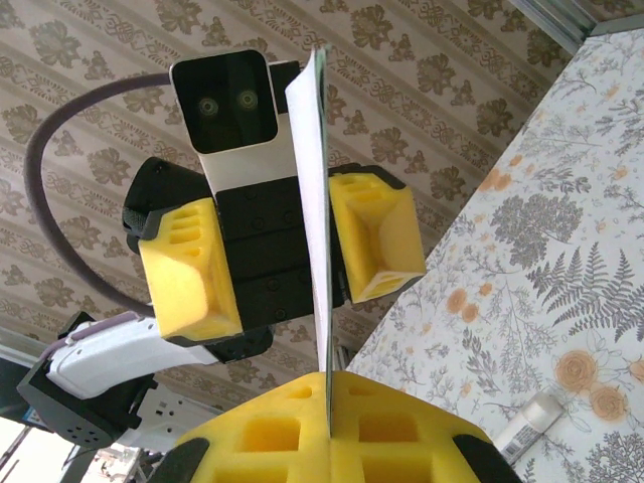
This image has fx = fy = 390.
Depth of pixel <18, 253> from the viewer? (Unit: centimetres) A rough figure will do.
Its depth is about 72 cm.
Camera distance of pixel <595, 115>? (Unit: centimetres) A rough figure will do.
It's 51 cm away.
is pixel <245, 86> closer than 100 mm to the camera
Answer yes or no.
no
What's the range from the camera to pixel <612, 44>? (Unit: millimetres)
Somewhere near 545 mm.
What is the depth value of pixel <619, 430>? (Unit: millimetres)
319 mm.
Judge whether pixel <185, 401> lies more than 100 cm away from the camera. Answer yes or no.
no
